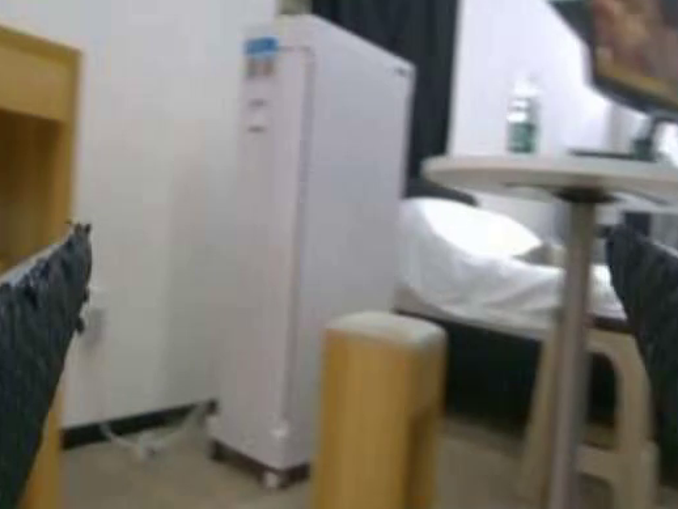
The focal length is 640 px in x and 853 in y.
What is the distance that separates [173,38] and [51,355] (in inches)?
73.68

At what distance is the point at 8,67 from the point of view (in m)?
0.907

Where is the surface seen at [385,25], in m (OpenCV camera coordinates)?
(0.183, -0.694, 2.585)

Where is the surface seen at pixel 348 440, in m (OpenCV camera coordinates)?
(0.017, 0.265, 1.214)

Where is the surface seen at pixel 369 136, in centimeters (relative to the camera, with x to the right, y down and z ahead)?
(7.9, -23.5, 170.1)

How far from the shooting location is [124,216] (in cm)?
176.2

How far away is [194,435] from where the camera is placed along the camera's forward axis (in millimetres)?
1821

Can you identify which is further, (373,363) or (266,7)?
(266,7)

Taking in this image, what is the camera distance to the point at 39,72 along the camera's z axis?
0.934 metres

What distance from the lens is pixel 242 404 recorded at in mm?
1553

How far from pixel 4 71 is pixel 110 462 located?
91.6cm

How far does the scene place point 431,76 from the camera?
288.9 centimetres

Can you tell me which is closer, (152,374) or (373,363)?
(373,363)

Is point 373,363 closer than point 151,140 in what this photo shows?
Yes

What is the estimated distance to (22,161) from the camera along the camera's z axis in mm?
1004

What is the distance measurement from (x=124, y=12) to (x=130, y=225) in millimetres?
444

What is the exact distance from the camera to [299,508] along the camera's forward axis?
4.660ft

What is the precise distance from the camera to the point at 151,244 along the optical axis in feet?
6.010

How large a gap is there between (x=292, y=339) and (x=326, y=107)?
42.9 cm

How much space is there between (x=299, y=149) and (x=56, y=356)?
1377 mm

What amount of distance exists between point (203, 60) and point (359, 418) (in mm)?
1103
